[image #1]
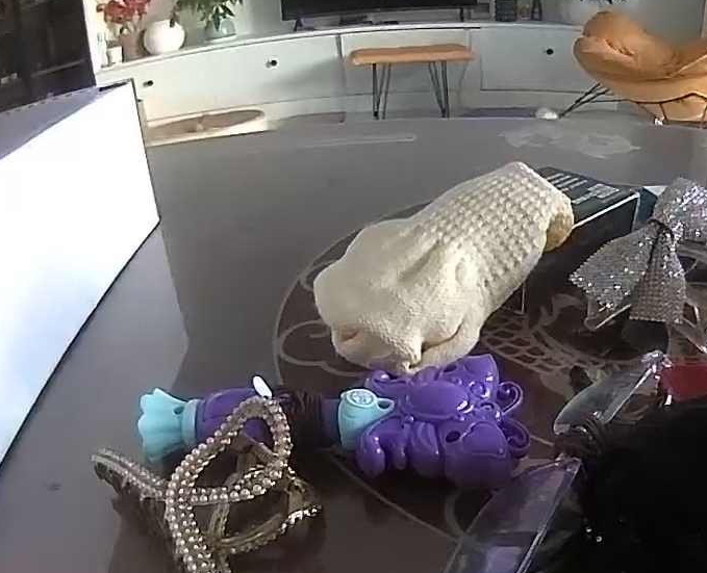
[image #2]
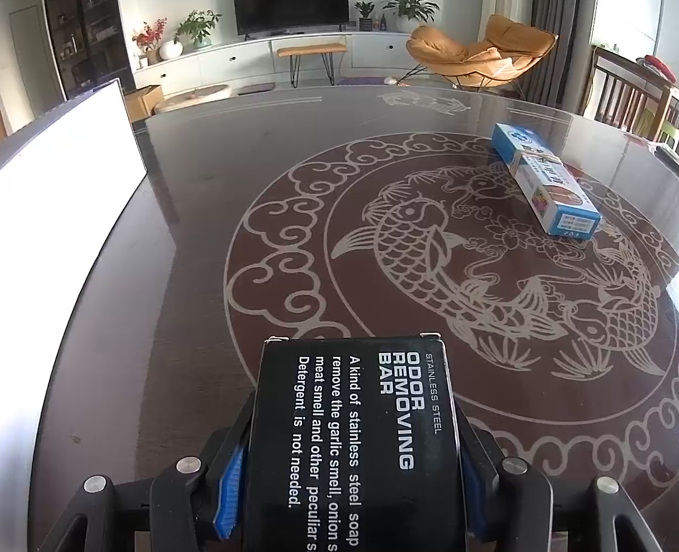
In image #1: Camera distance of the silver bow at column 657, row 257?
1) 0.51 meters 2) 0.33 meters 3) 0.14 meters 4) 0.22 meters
4
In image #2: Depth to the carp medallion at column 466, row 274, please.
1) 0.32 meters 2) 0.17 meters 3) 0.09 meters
2
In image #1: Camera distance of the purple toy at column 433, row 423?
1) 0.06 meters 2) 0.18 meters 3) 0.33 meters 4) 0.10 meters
2
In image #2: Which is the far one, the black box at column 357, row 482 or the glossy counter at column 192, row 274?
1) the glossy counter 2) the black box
1
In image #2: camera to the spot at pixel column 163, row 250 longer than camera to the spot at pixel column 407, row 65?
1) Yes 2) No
2
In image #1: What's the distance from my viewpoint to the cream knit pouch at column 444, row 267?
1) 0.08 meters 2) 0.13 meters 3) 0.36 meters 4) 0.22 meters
4
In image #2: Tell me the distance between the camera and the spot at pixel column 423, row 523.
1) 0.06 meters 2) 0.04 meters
1
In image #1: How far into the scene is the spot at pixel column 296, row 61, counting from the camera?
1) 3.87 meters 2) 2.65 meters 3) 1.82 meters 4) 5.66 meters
2
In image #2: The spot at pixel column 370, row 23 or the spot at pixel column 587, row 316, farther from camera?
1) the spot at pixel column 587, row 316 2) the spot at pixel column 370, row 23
2
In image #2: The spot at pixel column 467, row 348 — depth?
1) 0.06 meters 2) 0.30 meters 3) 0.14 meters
3
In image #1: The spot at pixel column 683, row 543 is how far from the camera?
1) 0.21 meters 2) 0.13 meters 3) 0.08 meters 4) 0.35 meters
2
